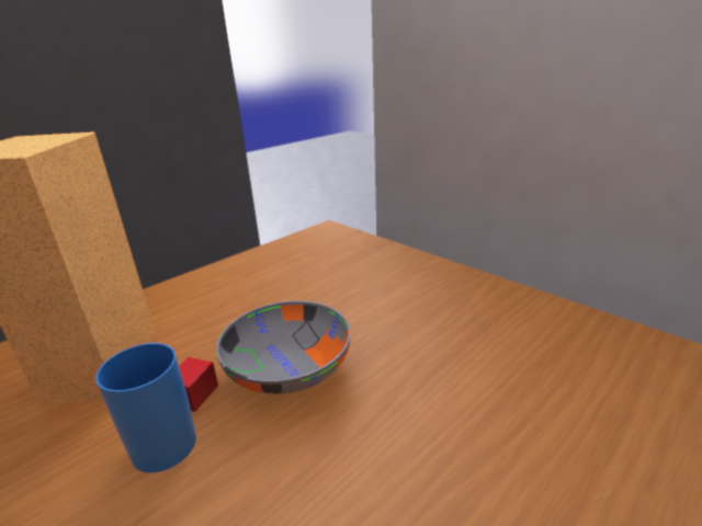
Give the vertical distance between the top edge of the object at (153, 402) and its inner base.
Around 8 centimeters
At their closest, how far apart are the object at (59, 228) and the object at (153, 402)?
Around 6 centimeters
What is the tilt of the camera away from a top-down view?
Around 64 degrees
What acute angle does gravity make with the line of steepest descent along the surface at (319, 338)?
Around 56 degrees
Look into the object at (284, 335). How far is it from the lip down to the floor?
Around 3 centimeters
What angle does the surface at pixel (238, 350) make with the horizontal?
Around 44 degrees
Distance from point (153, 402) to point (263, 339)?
Around 16 centimeters
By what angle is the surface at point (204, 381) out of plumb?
Around 0 degrees
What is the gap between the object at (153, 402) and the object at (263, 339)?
Around 4 centimeters
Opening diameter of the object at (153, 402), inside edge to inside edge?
Around 5 centimeters
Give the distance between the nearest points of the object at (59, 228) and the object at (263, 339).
Around 9 centimeters
